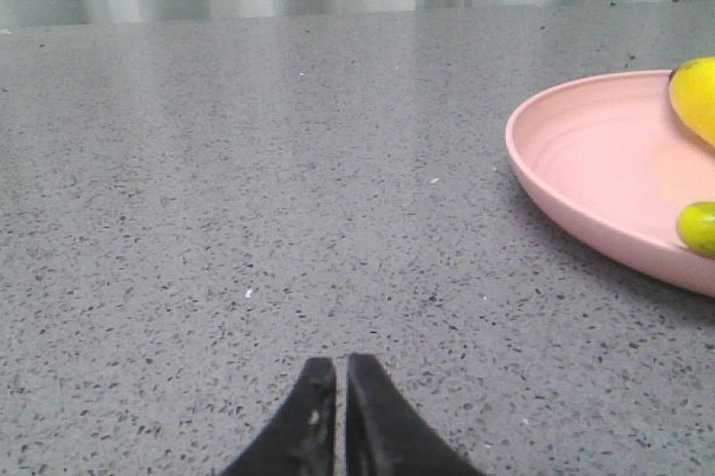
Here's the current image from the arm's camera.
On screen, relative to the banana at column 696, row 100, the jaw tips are lower.
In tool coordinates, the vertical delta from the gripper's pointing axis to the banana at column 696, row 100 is 44 mm up.
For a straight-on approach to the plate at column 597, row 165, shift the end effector 130 mm to the right and 14 mm up.
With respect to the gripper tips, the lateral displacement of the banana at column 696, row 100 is 179 mm to the right.
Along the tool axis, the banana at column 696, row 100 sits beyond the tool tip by 198 mm.
